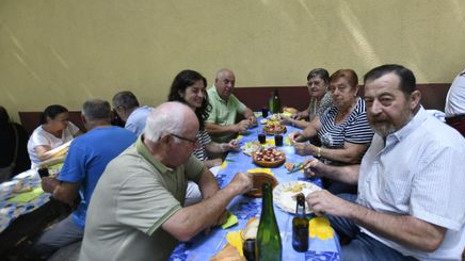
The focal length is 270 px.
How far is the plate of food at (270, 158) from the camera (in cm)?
202.1
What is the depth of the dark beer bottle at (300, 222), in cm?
112.3
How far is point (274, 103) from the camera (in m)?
3.672
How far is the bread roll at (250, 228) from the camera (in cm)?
122.0
